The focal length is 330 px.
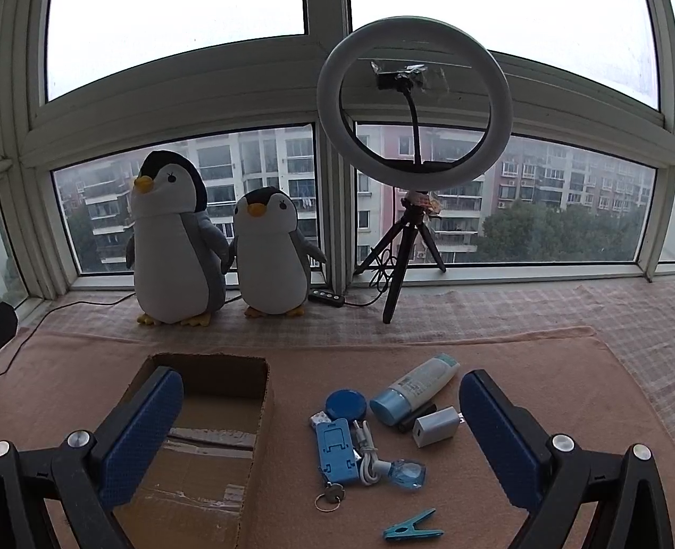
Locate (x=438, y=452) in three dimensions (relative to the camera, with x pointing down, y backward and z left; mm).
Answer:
(197, -315, -114)

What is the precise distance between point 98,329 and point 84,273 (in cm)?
26.3

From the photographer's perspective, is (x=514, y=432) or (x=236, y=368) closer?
(x=514, y=432)

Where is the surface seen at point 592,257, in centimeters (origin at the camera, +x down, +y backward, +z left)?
(-4.3, -66.9, -66.7)

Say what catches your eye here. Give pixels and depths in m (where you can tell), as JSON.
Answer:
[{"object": "tripod", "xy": [413, 117], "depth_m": 0.406}, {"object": "round blue tin", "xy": [346, 406], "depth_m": 0.369}, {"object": "open cardboard box", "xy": [259, 417]}, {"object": "white cable", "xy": [368, 459]}, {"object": "white charger block", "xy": [435, 426], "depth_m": 0.313}, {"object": "teal clothes peg", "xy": [411, 527], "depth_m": 0.228}]

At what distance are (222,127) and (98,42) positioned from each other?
1.137 feet

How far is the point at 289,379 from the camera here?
425 millimetres

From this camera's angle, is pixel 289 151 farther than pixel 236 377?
Yes

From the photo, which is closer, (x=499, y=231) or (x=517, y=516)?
(x=517, y=516)

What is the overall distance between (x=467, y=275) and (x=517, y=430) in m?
0.62

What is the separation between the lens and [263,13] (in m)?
0.40

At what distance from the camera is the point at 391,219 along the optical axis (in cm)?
62.1

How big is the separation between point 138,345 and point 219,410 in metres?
0.23

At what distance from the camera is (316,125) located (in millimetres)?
521

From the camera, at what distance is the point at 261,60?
1.397 ft

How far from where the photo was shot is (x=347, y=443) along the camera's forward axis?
318mm

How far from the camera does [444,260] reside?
66.6 cm

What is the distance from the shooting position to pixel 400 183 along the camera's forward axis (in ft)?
1.52
